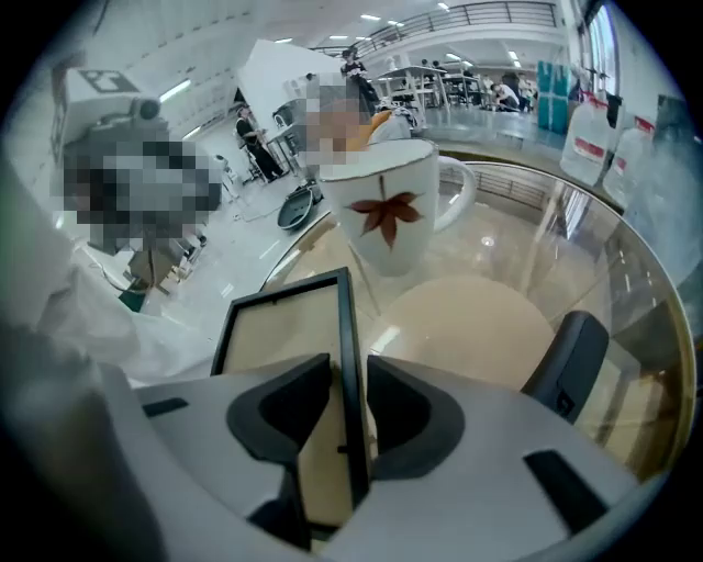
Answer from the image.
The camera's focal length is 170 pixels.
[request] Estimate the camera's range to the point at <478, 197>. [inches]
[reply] 29.5
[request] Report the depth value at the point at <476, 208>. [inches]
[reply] 30.2
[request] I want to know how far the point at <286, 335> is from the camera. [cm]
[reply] 13.7
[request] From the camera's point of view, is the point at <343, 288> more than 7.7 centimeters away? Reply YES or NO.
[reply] YES
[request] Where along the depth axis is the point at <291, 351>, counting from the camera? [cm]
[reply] 12.8
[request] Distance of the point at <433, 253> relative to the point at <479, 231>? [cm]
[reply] 28.5
